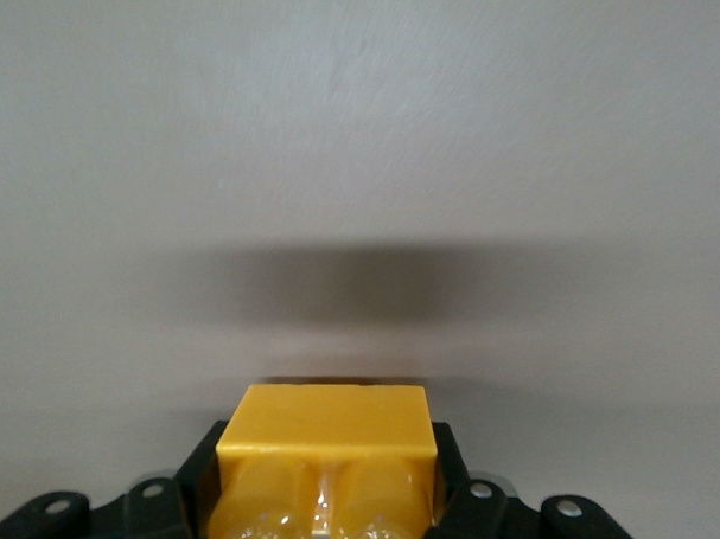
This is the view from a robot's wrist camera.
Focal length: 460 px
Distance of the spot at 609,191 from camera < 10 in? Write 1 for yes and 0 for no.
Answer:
1
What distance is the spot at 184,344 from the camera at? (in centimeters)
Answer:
Close to 17.8 cm.
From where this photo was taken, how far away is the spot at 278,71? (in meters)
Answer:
0.157 m, roughly.
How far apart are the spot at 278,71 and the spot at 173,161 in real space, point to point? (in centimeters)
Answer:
Looks like 4.9 cm.
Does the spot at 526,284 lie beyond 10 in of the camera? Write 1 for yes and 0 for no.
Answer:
0
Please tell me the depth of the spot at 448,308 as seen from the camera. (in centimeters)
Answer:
Maybe 17.1 cm.
